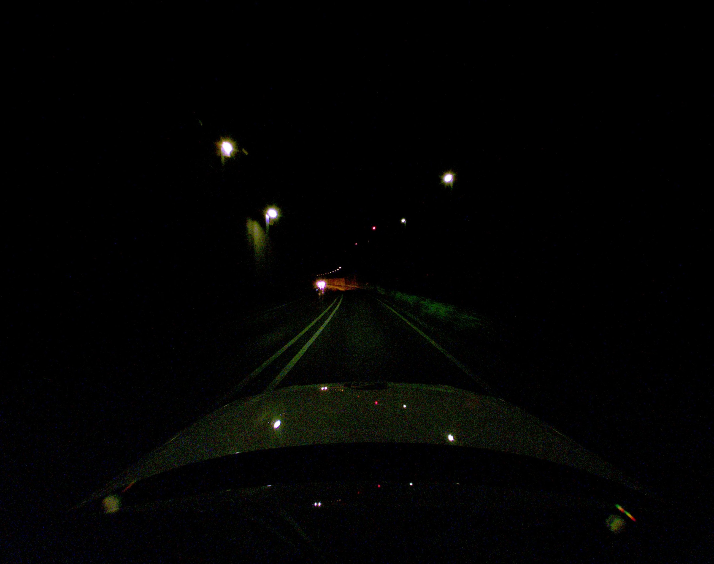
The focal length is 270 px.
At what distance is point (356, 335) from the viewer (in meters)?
7.33

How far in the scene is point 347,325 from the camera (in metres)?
9.20

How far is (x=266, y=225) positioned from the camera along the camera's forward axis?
21203mm

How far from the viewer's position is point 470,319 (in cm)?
654

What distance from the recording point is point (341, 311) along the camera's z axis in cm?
1372

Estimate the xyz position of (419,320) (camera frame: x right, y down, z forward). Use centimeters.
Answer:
(207, 144, 958)

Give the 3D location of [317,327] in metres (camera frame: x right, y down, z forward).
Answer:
(-1.45, 1.51, 8.77)

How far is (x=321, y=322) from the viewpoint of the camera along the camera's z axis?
31.6ft

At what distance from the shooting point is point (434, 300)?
32.1 ft

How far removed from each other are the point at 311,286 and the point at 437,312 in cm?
3708

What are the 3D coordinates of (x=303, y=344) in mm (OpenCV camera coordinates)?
(-1374, 1483, 6277)

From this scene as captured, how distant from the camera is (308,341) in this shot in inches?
260

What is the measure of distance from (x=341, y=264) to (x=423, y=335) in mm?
48149

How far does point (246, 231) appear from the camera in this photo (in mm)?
17155
